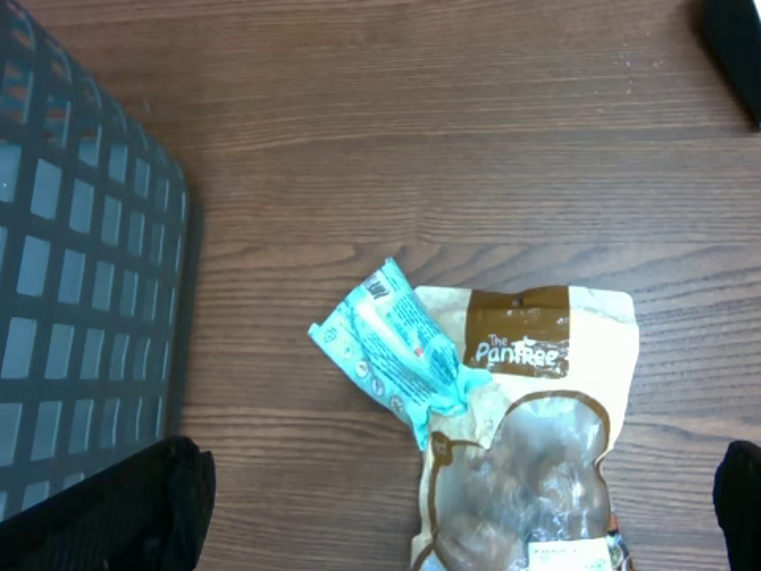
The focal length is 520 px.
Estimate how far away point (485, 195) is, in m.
0.388
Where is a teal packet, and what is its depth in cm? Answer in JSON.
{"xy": [379, 338], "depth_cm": 33.4}
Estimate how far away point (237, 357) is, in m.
0.381
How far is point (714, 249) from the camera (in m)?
0.364
